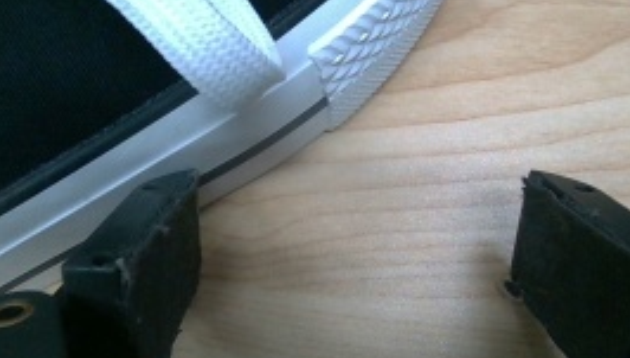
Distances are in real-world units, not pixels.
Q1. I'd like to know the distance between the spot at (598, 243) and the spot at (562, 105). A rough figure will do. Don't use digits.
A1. seven centimetres

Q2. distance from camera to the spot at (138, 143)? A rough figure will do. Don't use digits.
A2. nine centimetres

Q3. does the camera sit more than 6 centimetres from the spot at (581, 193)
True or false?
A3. true

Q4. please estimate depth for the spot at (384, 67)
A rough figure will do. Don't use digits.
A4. twelve centimetres

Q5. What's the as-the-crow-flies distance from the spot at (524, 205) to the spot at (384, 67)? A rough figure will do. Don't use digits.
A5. five centimetres

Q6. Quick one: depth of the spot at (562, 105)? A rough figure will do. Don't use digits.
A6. thirteen centimetres

